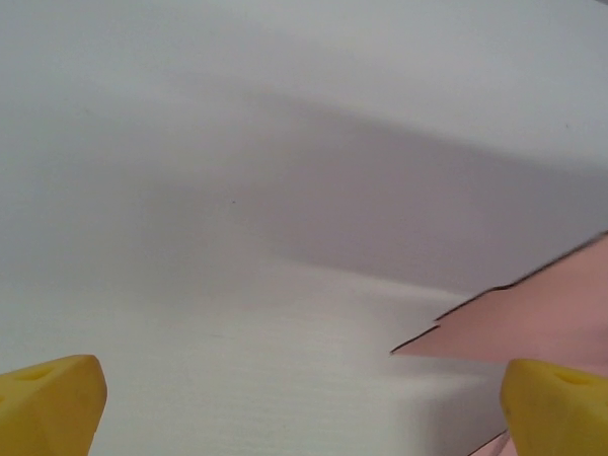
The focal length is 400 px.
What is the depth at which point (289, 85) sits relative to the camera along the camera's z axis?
0.261 meters

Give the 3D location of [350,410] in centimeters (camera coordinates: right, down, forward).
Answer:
(2.4, 9.5, 20.6)

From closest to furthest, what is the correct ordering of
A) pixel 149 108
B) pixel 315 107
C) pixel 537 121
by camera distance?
pixel 149 108
pixel 315 107
pixel 537 121

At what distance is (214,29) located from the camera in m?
0.258

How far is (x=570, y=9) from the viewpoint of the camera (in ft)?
1.273

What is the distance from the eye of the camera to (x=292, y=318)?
21.3cm

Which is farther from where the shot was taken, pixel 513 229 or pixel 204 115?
pixel 513 229

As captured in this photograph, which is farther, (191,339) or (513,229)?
(513,229)

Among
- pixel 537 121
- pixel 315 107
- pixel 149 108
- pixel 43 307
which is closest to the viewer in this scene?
pixel 43 307

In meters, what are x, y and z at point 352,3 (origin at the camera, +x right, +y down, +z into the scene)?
(0.037, -0.171, 0.303)

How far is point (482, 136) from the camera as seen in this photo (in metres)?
0.298

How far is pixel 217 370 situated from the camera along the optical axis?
19.4cm

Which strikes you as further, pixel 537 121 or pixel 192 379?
pixel 537 121

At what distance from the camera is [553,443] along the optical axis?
77mm

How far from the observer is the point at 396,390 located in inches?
8.52

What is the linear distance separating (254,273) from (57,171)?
114mm

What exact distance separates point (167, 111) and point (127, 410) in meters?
0.159

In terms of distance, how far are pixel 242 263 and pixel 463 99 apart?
0.215 metres

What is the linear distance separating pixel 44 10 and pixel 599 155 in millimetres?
416

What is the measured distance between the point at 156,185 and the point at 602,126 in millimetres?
370

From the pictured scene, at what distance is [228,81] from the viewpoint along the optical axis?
248 mm

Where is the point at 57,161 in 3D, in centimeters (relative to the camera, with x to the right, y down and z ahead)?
(-12.7, -3.4, 20.3)

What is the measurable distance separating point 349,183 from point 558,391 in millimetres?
185
